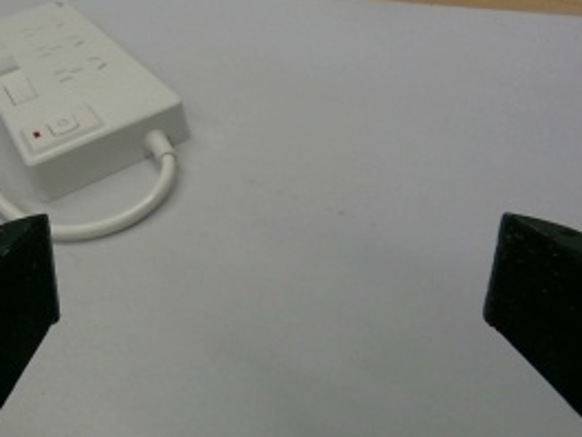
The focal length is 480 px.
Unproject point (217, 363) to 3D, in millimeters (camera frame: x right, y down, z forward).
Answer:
(-26, 50, 167)

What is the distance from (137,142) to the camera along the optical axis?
240 millimetres

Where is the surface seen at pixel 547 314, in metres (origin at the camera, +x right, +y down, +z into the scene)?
(0.043, 0.016, 0.088)

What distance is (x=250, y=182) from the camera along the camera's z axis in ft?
0.766

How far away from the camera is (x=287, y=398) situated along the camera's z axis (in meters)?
0.159

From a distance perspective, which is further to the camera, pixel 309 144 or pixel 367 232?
pixel 309 144

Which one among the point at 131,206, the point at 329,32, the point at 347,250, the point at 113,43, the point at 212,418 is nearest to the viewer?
the point at 212,418

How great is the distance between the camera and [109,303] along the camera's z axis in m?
0.184

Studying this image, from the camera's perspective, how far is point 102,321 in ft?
0.586

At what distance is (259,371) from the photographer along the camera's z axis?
16.5cm

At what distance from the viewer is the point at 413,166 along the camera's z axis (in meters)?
0.239

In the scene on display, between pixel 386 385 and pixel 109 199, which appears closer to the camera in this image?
pixel 386 385

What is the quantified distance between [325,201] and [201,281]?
6.8 centimetres

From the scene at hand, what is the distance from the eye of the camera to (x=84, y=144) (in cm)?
22.2

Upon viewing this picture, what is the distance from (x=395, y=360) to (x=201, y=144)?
15.0 centimetres

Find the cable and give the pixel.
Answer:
(80,226)

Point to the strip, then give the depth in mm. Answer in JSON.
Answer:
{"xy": [69, 84], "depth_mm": 261}

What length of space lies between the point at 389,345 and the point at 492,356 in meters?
0.033

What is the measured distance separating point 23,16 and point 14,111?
0.497 ft
